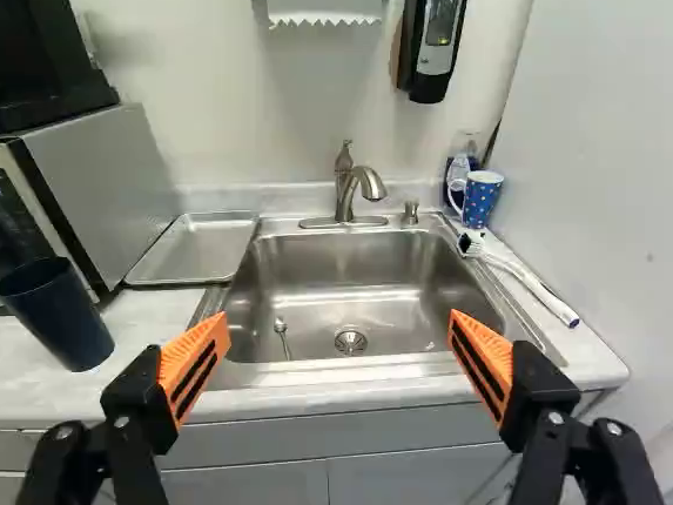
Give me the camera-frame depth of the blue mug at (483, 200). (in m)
0.743 meters
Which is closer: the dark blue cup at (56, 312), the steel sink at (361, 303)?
the dark blue cup
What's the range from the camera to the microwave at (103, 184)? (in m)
0.535 meters
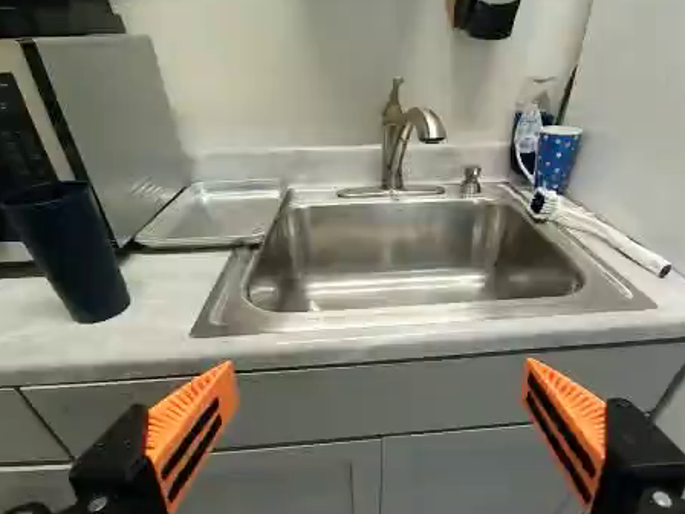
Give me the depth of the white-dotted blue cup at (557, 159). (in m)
0.791 meters
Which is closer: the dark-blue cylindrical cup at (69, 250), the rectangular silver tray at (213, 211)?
the dark-blue cylindrical cup
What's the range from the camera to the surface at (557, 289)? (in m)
0.609 meters
